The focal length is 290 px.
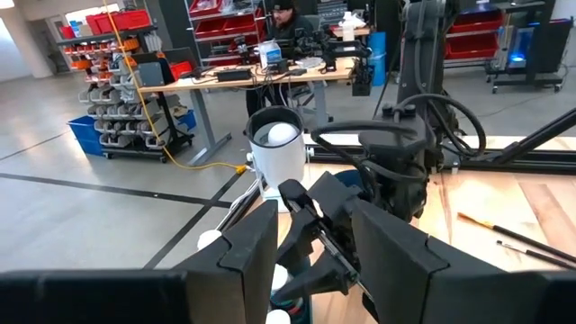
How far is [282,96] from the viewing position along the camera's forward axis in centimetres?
220.6

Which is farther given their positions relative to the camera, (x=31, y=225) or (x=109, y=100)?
(x=109, y=100)

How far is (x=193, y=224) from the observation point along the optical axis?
1.97m

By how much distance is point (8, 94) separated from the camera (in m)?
5.42

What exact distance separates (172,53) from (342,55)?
1.49m

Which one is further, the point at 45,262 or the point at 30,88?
the point at 30,88

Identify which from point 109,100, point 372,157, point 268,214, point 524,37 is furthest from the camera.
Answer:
point 524,37

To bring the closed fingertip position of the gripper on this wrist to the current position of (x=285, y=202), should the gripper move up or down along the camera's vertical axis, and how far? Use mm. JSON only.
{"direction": "down", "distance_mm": 28}

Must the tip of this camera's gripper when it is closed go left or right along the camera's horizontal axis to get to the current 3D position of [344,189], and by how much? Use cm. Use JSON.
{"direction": "right", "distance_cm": 3.9}

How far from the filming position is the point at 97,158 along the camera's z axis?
323.4cm

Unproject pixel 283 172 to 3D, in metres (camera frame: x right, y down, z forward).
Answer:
(-0.012, 0.015, 0.561)

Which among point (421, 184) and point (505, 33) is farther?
point (505, 33)

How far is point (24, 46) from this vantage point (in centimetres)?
526.4

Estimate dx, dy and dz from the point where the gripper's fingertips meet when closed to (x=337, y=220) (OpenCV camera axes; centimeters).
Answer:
(3.2, 3.1, 15.3)

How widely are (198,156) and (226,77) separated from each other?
98.9 centimetres

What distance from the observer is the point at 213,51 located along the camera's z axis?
4.71 m

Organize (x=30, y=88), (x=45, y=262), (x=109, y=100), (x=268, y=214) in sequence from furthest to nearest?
(x=30, y=88), (x=109, y=100), (x=45, y=262), (x=268, y=214)

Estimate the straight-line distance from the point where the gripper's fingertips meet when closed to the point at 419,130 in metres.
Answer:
0.21

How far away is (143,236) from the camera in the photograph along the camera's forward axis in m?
1.93

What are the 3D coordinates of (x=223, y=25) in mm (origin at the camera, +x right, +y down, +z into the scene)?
(-1069, -2224, 4637)

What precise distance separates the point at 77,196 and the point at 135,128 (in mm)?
797

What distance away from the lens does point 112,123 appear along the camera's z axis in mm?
2997

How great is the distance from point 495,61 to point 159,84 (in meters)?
3.85

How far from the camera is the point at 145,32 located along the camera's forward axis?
8.403ft

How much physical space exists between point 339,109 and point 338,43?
1381 millimetres

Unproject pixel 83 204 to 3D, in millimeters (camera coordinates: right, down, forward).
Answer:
(-1724, 335, 2399)

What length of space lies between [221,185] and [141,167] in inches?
41.38
